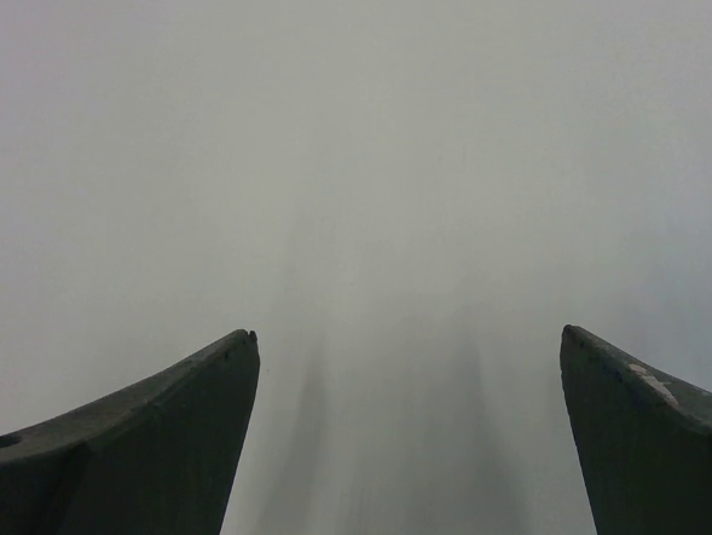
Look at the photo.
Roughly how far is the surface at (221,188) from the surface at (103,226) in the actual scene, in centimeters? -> 5.5 centimeters
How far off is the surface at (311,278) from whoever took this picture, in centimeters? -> The camera is 23.0 centimeters from the surface at (311,278).
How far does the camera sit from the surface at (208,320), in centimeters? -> 22.5 centimeters.
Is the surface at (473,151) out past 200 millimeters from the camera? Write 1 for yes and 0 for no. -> 1
